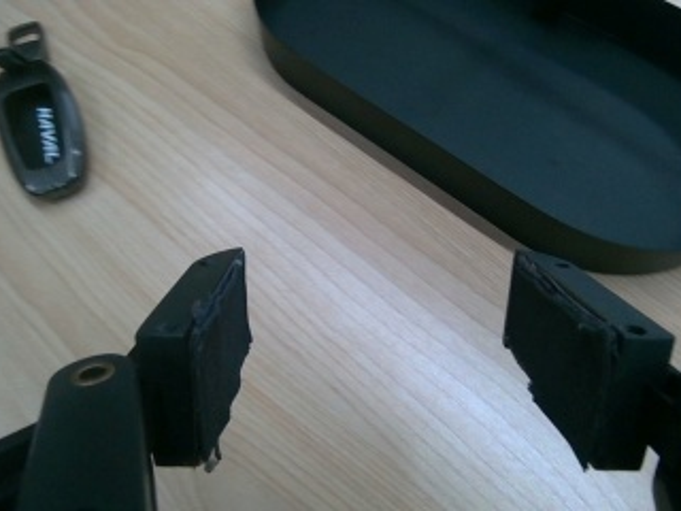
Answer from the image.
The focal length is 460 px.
the surface at (286, 169) observed depth: 244 millimetres.
front-most of the surface at (62, 107), the surface at (224, 482): The surface at (224, 482).
closest between the surface at (326, 354) and the tray near (526, 118): The surface at (326, 354).
the surface at (324, 405) z distance from camera: 195 millimetres.
the surface at (13, 196) range from camera: 240 millimetres.
